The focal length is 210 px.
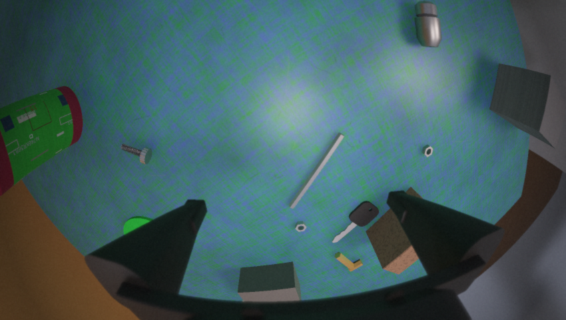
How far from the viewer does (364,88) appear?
14.6cm

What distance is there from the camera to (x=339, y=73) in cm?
14.1

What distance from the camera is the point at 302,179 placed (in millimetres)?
178

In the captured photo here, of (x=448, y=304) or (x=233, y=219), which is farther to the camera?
(x=233, y=219)

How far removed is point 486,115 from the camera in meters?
0.154

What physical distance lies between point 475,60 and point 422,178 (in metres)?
0.139

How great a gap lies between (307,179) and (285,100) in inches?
2.67

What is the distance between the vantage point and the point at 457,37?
122 mm

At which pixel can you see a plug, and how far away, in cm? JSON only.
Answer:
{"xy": [428, 24], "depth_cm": 10.5}

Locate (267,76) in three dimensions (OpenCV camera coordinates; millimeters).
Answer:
(-11, -59, 141)

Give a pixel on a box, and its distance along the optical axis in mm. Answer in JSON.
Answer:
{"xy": [392, 241], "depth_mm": 171}

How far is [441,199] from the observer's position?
0.199 m

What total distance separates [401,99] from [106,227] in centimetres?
37.0

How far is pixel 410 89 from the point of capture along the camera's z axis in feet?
0.478

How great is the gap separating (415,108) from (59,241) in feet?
2.162

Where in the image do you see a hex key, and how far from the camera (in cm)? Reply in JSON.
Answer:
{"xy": [348, 262], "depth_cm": 22.4}

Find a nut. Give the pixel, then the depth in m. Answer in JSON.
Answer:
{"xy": [300, 224], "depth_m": 0.194}

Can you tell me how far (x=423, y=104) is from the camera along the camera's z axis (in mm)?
151

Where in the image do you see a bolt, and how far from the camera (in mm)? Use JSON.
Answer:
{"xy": [143, 154], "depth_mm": 149}

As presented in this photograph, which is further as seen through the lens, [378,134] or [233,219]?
[233,219]

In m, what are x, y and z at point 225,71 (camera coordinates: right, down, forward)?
(-0.041, -0.063, 0.138)

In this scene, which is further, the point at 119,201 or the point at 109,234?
the point at 109,234
